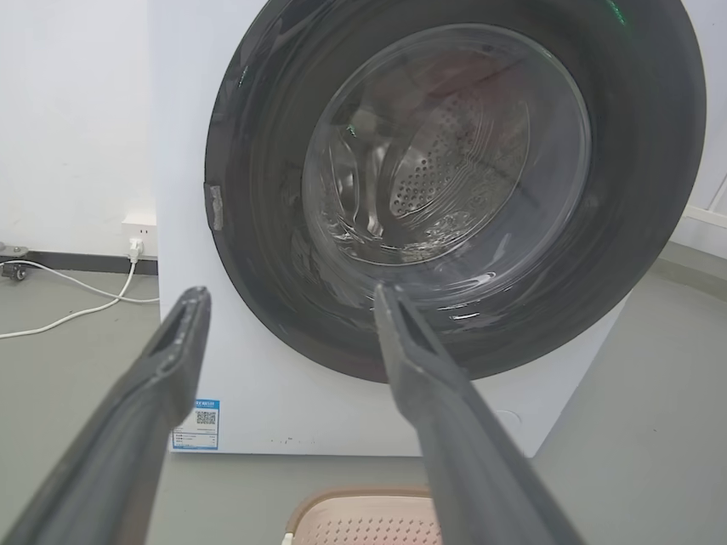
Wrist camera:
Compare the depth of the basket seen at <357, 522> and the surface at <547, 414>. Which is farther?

the surface at <547, 414>

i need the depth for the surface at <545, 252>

51.7 cm

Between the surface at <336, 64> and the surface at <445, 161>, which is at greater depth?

the surface at <445, 161>

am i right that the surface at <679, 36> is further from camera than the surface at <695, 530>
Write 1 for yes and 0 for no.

0

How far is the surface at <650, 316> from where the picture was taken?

136.5 cm

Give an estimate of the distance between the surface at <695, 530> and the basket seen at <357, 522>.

59.4 cm

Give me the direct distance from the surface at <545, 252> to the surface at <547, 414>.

32.9 cm

